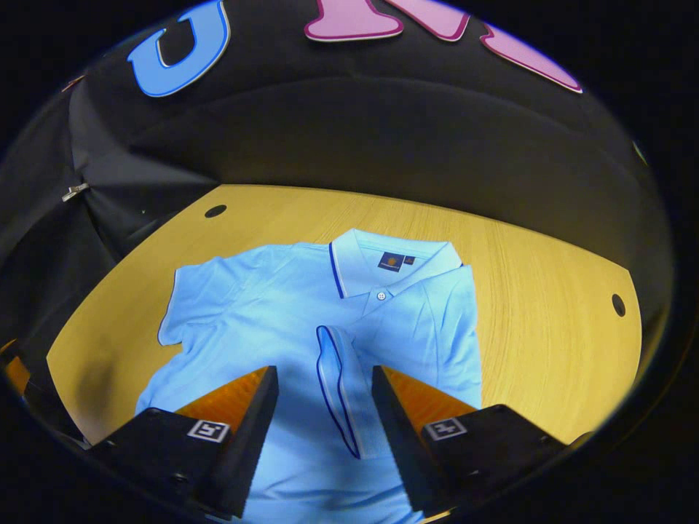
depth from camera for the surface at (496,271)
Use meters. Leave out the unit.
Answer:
0.282
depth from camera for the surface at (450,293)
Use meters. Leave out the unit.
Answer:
0.261
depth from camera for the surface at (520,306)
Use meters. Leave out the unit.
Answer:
0.234
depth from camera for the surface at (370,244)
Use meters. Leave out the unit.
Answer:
0.338
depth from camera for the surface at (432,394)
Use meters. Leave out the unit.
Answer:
0.102
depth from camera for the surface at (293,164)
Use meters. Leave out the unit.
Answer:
0.418
